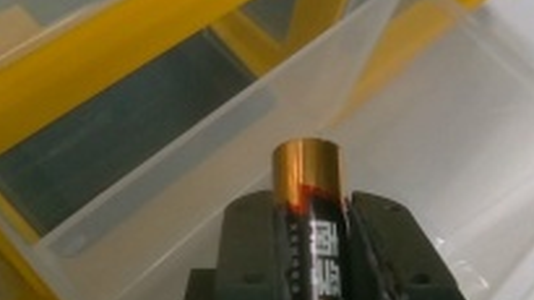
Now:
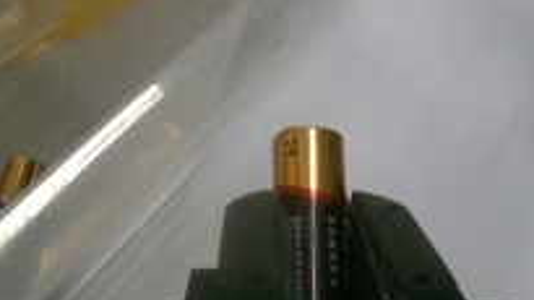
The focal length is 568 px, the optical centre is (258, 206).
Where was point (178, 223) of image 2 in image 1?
out of view
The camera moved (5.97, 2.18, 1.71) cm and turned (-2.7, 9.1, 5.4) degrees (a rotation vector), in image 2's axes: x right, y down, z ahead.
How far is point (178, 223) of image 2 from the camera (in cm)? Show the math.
In image 1: out of view, so can't triangulate
Depth by eye ≈ 21.3 cm
